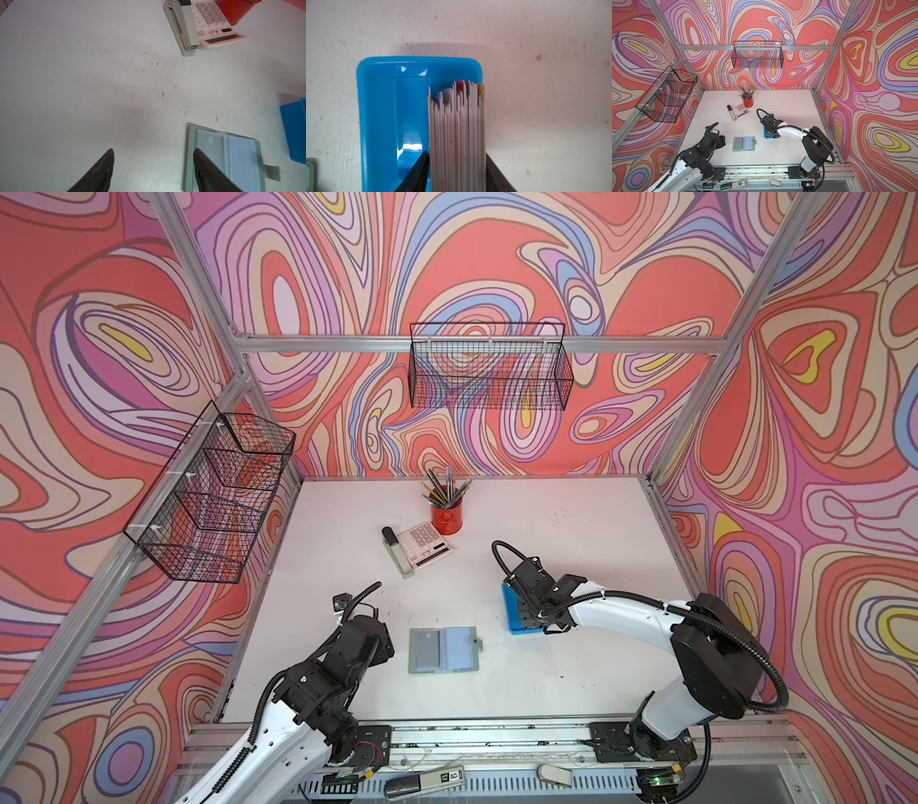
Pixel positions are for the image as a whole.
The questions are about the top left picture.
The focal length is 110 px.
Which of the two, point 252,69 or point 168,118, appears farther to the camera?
point 252,69

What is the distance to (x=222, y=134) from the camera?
0.21m

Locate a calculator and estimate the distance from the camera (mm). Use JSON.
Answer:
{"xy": [213, 21], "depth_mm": 263}

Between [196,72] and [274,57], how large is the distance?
0.875 feet

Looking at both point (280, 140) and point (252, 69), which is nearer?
point (280, 140)

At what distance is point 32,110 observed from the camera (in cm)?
16.8

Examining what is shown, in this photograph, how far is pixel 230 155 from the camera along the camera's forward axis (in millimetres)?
197

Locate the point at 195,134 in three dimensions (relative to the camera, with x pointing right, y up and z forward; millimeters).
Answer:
(76, -67, 194)

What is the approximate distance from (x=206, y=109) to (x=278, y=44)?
34.5 centimetres

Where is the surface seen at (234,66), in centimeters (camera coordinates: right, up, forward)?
(20.1, 6.5, 26.9)

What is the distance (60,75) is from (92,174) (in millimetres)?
194

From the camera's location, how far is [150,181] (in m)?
0.17

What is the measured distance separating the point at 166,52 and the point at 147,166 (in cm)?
21.4

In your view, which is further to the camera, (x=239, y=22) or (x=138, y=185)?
(x=239, y=22)

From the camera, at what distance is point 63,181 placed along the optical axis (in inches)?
5.99

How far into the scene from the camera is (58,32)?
209mm

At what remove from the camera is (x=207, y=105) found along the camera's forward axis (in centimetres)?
22.6

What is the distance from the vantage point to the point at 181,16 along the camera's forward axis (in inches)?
8.79
